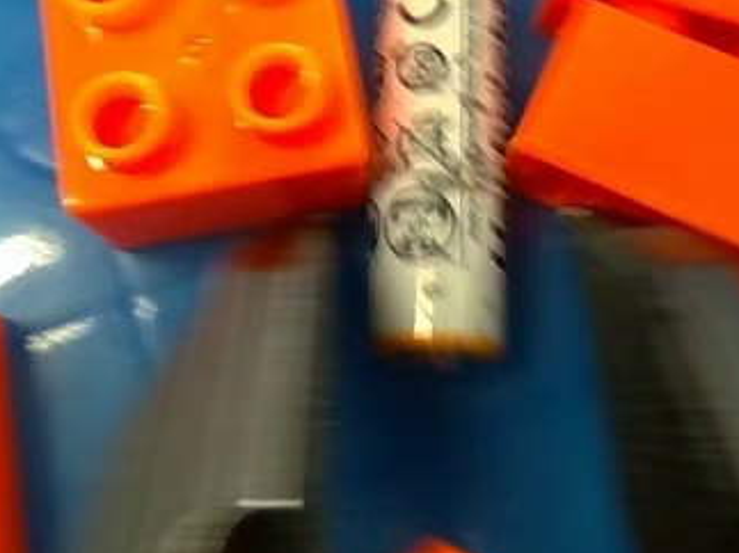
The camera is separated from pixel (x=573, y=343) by 10.6 cm.
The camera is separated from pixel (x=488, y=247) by 9.9 cm.
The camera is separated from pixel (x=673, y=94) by 9.7 cm.
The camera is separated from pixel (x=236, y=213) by 10.0 cm.
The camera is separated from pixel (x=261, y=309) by 7.5 cm.
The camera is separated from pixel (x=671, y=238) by 9.4 cm.
